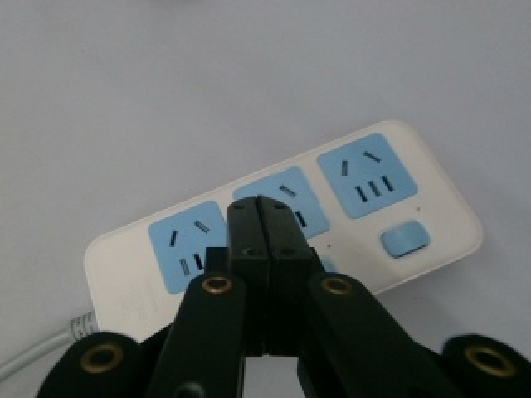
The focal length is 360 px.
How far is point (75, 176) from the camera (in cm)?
21.4
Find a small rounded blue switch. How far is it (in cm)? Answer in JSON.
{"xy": [405, 237], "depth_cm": 14.8}
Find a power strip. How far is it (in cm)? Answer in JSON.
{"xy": [385, 218], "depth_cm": 15.3}
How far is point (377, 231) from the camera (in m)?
0.15
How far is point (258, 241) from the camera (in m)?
0.08
